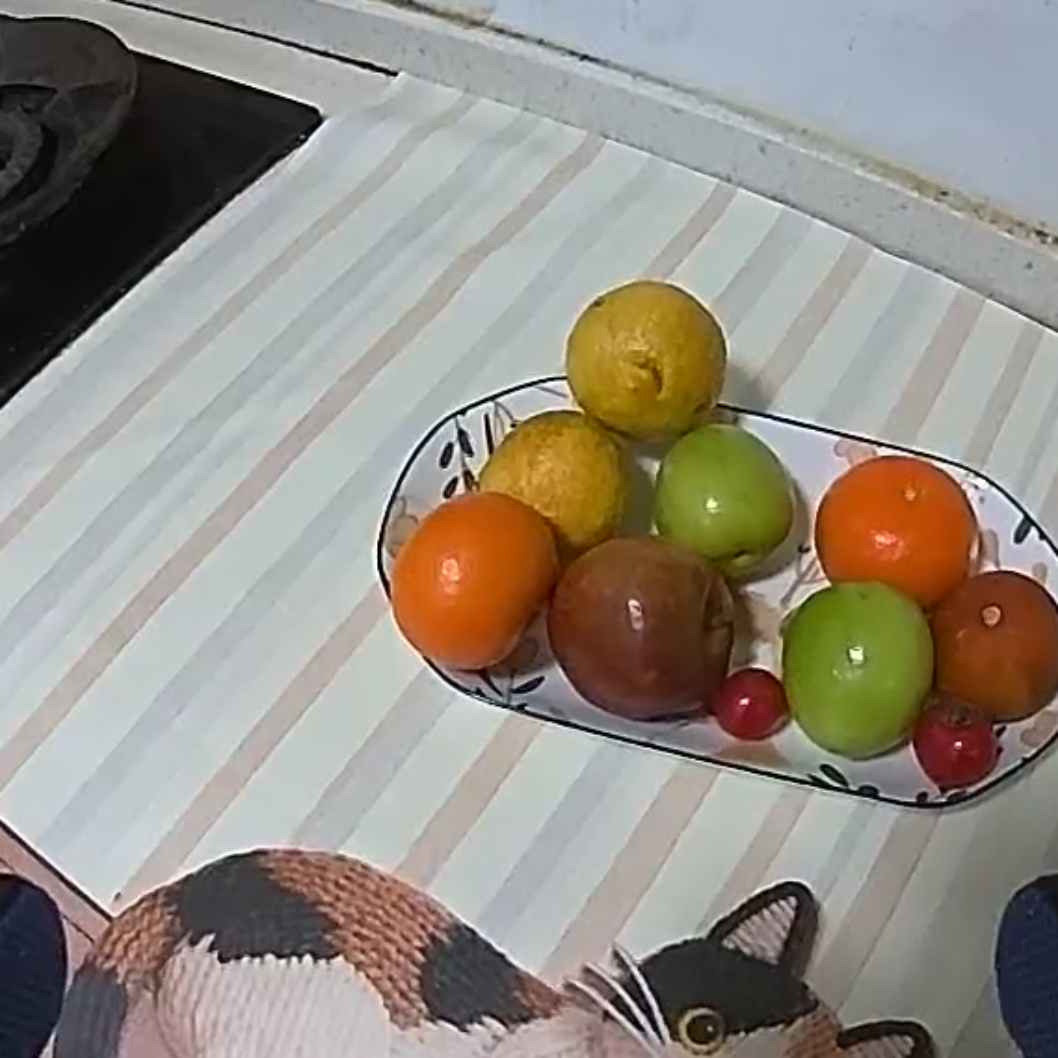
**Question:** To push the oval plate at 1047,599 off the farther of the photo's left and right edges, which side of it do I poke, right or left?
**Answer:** right

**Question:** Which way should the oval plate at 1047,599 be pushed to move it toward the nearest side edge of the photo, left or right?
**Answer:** right

